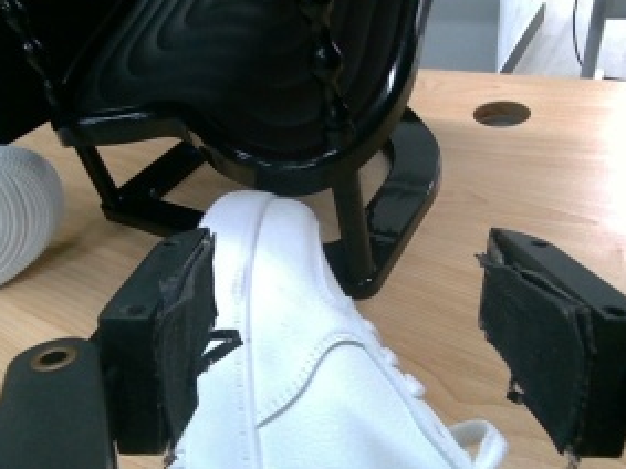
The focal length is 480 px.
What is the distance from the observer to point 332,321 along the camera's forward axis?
174mm

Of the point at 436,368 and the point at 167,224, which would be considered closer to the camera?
the point at 436,368

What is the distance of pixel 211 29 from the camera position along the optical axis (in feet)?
1.110

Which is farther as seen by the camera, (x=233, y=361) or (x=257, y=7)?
(x=257, y=7)

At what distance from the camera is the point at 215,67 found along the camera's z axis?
31.6 centimetres

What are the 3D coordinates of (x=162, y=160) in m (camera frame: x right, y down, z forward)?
(-0.149, -0.074, 0.474)

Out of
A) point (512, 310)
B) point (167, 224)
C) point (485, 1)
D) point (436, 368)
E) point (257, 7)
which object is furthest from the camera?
point (485, 1)

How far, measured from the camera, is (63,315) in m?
0.343

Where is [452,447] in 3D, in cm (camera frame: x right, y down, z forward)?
(4.4, 6.7, 15.2)

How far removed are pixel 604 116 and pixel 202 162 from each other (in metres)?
0.362

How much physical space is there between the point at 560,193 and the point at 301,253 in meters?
0.237

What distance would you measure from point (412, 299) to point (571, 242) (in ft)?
0.364

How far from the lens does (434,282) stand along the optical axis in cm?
30.4

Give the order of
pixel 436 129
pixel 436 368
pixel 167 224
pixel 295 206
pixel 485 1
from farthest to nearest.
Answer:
1. pixel 485 1
2. pixel 436 129
3. pixel 167 224
4. pixel 436 368
5. pixel 295 206

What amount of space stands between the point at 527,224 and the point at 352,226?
0.132 m

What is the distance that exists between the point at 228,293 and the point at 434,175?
0.784 feet

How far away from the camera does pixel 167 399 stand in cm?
7.3

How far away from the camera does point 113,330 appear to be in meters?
0.070

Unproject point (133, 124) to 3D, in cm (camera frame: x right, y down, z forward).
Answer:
(-11.9, -7.3, 31.7)

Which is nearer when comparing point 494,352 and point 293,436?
point 293,436

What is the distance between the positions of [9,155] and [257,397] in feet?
0.973

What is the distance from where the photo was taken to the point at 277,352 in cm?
16.3

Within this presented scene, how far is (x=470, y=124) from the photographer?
1.427 feet
